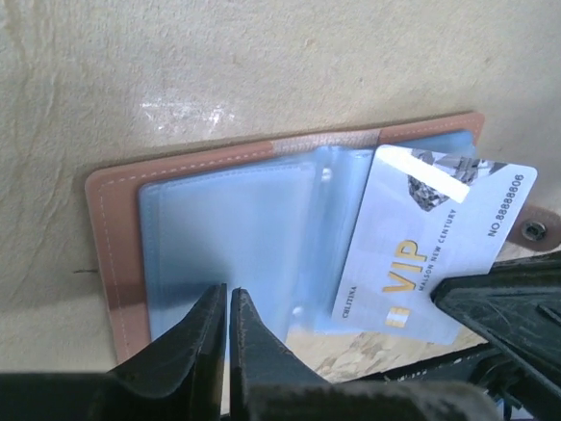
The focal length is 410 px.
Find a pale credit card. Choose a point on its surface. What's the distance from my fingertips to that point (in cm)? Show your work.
Where the fingertips would meet: at (228, 295), depth ≈ 14.8 cm
Pale credit card: at (444, 199), depth ≈ 15.2 cm
Ahead = object depth − fingertip depth = 15.2 − 14.8 = 0.4 cm
Right of the fingertips ≈ 7.9 cm
Down from the fingertips ≈ -3.4 cm
Straight-line distance = √(ahead² + right² + down²) = √(0.4² + 7.9² + (-3.4)²) = 8.6 cm
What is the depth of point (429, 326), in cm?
18.5
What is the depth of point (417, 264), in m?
0.170
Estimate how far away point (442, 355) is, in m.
0.335
